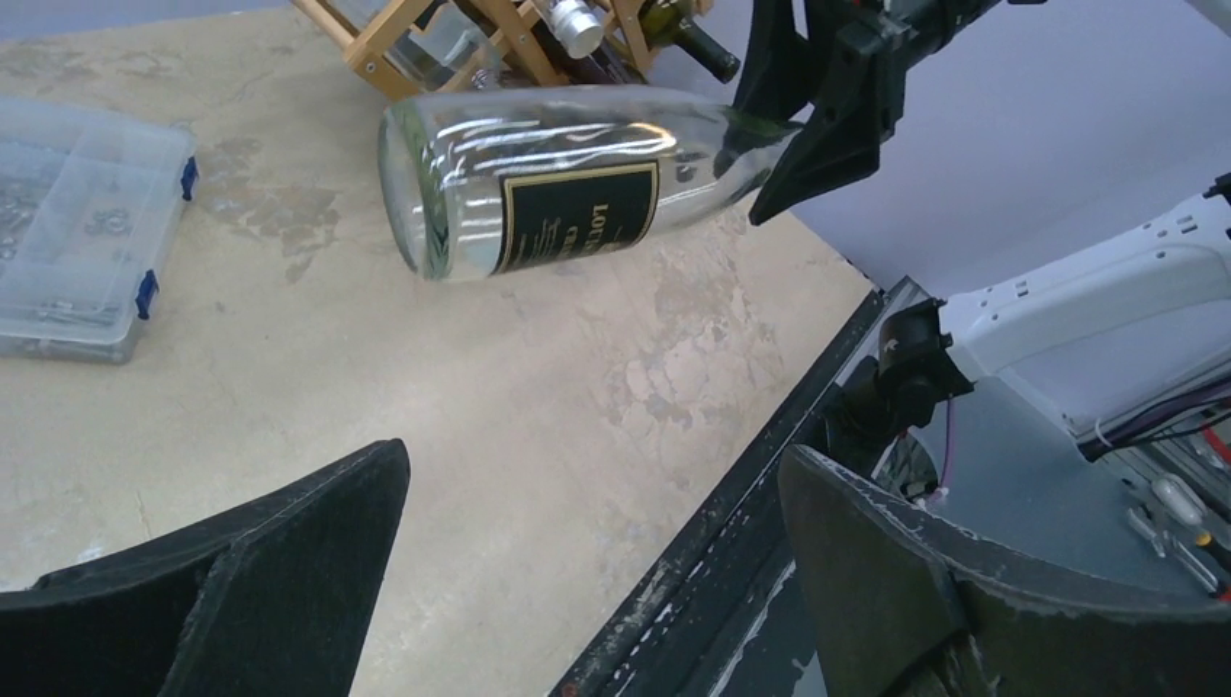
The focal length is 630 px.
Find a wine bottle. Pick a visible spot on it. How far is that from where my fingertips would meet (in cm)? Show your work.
Where the fingertips would meet: at (592, 455), depth ≈ 14.8 cm
Wine bottle: at (536, 177), depth ≈ 26.0 cm
Ahead = object depth − fingertip depth = 26.0 − 14.8 = 11.2 cm
Right of the fingertips ≈ -2.9 cm
Down from the fingertips ≈ -9.7 cm
Distance = √(ahead² + right² + down²) = √(11.2² + (-2.9)² + (-9.7)²) = 15.1 cm
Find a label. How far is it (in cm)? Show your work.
Position in the image: (578, 211)
Edge pixels: (571, 171), (580, 256)
Span in pixels = √((580 − 571)² + (256 − 171)²) = 85 px
Actual span ≈ 4.0 cm
Depth = focal length × actual span / span in pixels = 630 × 4.0 / 85 = 29.6 cm
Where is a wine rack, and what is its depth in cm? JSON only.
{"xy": [365, 42], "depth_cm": 44.2}
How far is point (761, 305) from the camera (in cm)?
71.3
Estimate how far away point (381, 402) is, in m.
0.478
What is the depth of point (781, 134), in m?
0.378
